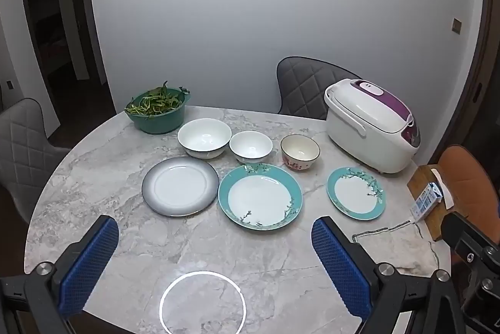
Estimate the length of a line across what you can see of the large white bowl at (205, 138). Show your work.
Physical span ≈ 17.3 cm
Opposite edges: (177, 138), (230, 138)
Span in pixels = 230 - 177 = 53 px
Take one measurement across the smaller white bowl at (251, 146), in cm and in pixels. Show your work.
Physical span ≈ 13.2 cm
Opposite edges: (229, 147), (271, 147)
Span in pixels = 271 - 229 = 42 px
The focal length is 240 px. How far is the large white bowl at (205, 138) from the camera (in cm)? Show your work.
Depth = focal length * physical span / span in pixels = 240 * 17.3 / 53 = 78.3 cm
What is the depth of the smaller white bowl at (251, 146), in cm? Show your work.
Depth = focal length * physical span / span in pixels = 240 * 13.2 / 42 = 75.4 cm
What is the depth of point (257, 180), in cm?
66.1
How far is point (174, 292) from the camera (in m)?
0.415
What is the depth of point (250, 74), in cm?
118.4
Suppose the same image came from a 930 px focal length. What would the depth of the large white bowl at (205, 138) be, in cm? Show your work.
Depth = focal length * physical span / span in pixels = 930 * 17.3 / 53 = 303.6 cm
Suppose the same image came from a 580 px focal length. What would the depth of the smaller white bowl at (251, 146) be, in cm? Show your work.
Depth = focal length * physical span / span in pixels = 580 * 13.2 / 42 = 182.3 cm
